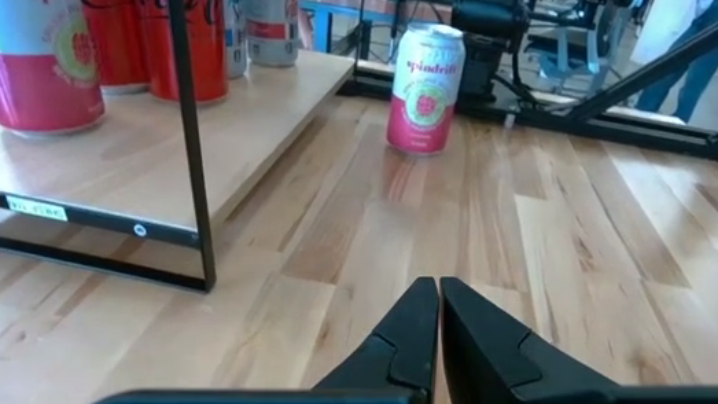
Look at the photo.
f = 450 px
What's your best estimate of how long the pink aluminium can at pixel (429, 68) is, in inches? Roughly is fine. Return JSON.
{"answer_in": 5}
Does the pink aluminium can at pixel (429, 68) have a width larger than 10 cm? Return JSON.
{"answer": false}
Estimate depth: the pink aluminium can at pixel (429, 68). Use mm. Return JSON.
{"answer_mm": 416}
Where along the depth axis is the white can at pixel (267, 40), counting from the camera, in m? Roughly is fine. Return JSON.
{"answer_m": 0.49}
